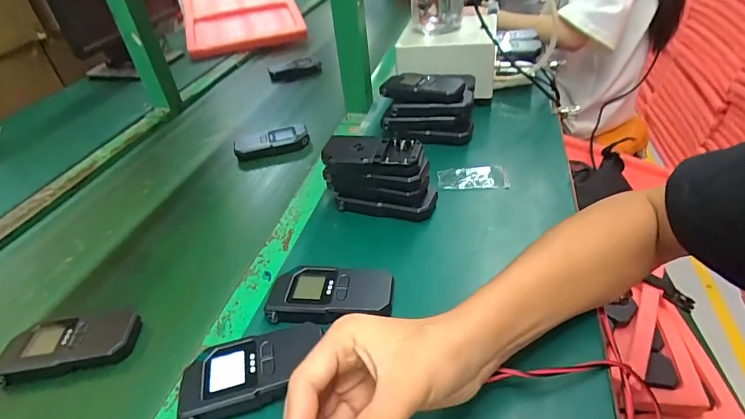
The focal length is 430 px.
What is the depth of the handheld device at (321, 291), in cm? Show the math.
Edges: (268, 293), (392, 296)
Physical size: about 12.1 cm
Apparent size = sqrt((392 - 268)^2 + (296 - 293)^2) = 124 px
Distance = focal length * physical size / apparent size = 430 * 12.1 / 124 = 42.0 cm
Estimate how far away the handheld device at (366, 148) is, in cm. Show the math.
Edges: (323, 148), (423, 151)
Physical size: about 11.6 cm
Apparent size = sqrt((423 - 323)^2 + (151 - 148)^2) = 100 px
Distance = focal length * physical size / apparent size = 430 * 11.6 / 100 = 49.9 cm
